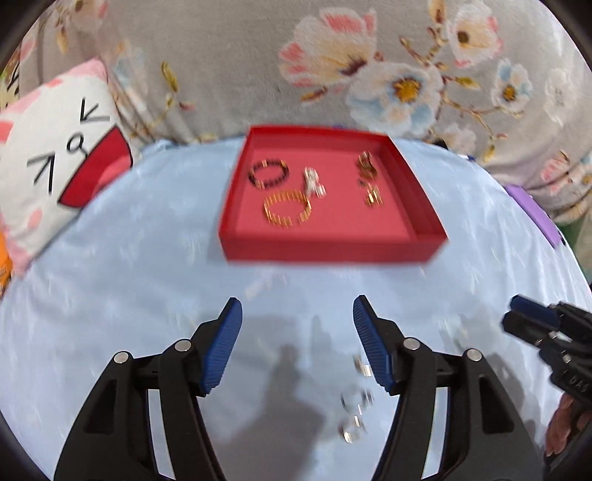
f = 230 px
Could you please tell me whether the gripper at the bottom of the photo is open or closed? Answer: The gripper is open.
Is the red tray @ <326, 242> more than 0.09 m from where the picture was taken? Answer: Yes.
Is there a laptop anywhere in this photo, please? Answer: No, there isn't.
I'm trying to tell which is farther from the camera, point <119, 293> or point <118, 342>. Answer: Point <119, 293>.
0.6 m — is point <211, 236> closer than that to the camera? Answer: Yes.
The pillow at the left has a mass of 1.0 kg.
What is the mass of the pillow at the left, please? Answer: The pillow has a mass of 1.0 kg.
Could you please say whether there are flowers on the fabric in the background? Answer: Yes, the background fabric has a floral pattern.
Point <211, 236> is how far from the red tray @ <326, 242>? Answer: 0.139 m.
